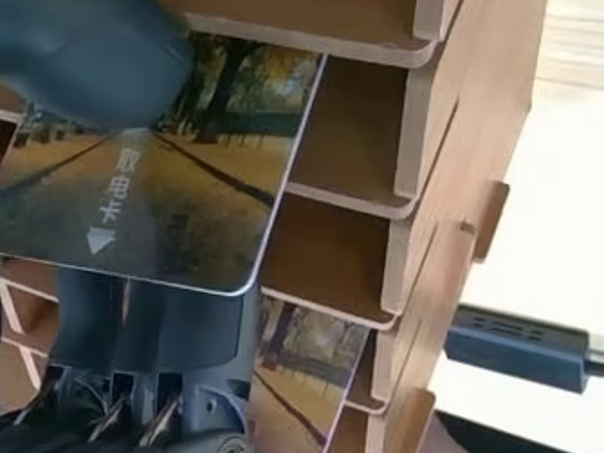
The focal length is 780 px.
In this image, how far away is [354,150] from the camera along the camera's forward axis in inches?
4.42

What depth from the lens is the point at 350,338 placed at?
0.13 meters

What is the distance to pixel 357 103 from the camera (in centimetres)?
11.6

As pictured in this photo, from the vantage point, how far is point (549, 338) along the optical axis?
318 millimetres

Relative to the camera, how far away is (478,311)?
0.33 m
